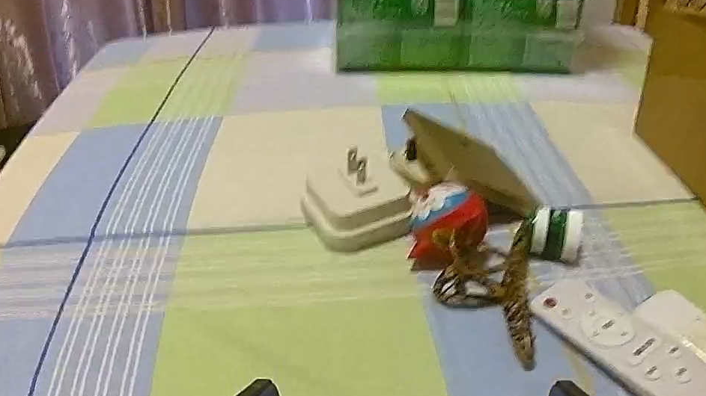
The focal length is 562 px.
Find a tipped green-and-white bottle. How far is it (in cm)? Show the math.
Pixel: (553, 232)
Edge pixels: (553, 262), (557, 209)
Span in the image = √((557 − 553)² + (262 − 209)²) = 53 px
Real span ≈ 3.3 cm
Distance = focal length × real span / span in the image = 562 × 3.3 / 53 = 35.0 cm
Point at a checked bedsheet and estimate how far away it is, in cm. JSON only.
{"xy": [310, 378], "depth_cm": 26.7}
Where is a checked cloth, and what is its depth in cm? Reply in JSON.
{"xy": [294, 333], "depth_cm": 29.0}
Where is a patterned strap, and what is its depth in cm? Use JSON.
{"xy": [504, 296], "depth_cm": 31.4}
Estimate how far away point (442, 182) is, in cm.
33.9
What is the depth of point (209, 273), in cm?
32.2
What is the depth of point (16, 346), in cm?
26.2
